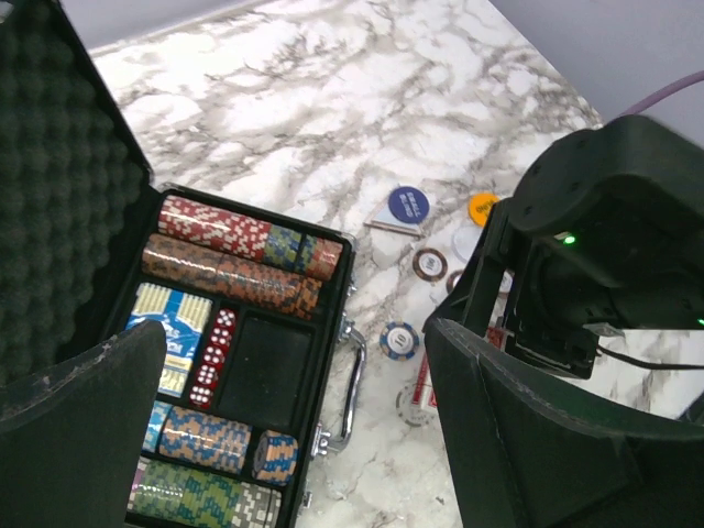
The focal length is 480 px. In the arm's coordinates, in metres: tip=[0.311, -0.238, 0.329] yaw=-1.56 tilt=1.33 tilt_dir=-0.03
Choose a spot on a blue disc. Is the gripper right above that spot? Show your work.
Blue disc: at (408, 204)
Spot straight below the gripper: (252, 439)
Offset right in the picture: about 0.163 m
Offset up in the picture: about 0.258 m
Picture right, in the arm's axes = (cos(yaw), sin(yaw)) = (cos(-1.56), sin(-1.56)) = (0.011, -1.000)
Picture up, in the arm's axes = (-sin(yaw), cos(yaw)) = (1.000, 0.011)
Move = offset right * picture right + offset up * picture up = 0.163 * (0.011, -1.000) + 0.258 * (1.000, 0.011) = (0.260, -0.160) m
New position = tip + move = (0.311, -0.238) + (0.260, -0.160) = (0.571, -0.398) m
Length of the move = sqrt(0.260^2 + (-0.160)^2) = 0.305 m
Lined up (within 0.02 m)? 0.305 >= 0.02, so no
